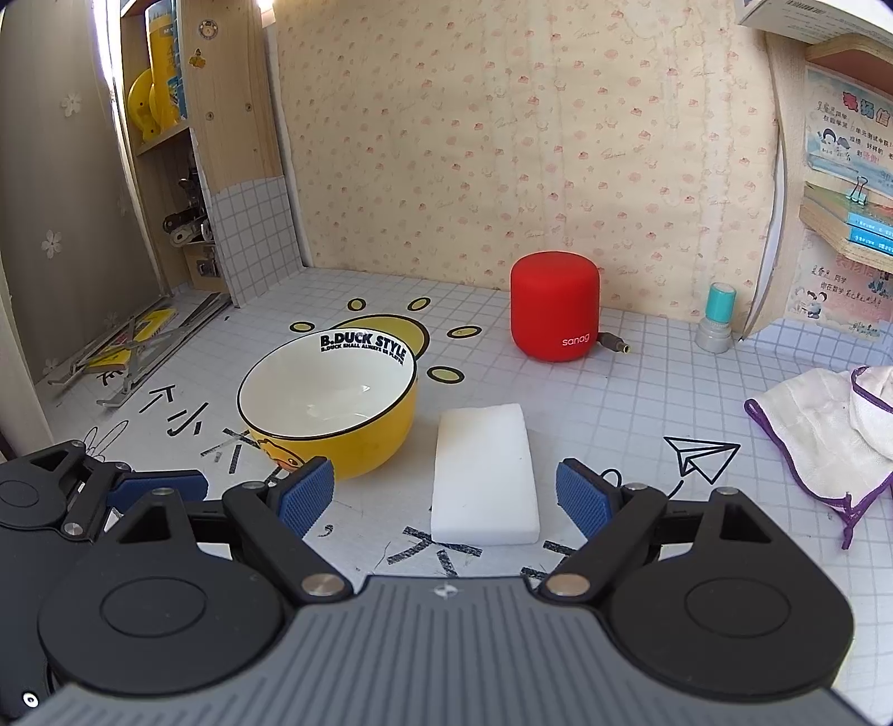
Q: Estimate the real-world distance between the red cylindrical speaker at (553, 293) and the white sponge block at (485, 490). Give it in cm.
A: 16.6
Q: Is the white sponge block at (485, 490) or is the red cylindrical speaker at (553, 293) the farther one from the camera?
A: red cylindrical speaker
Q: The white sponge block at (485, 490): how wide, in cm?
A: 5.8
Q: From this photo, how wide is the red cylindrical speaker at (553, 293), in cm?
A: 7.5
